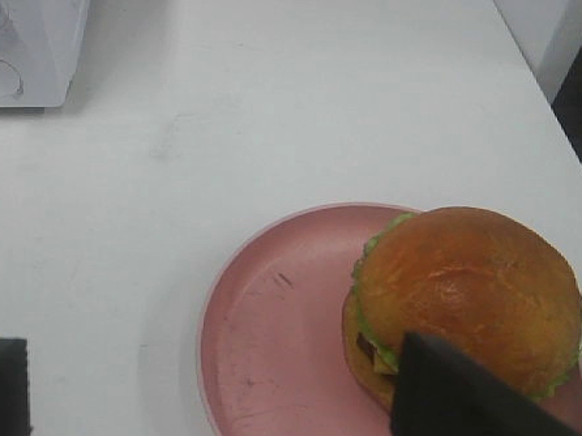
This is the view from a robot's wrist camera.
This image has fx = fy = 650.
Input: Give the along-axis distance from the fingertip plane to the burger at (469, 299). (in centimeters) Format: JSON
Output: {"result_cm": 16.1}
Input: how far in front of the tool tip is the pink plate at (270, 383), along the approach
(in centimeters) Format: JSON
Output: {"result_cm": 21.2}
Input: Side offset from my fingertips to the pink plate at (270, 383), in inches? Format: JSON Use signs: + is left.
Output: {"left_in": -1.5}
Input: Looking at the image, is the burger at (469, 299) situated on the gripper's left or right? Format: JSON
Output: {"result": "right"}
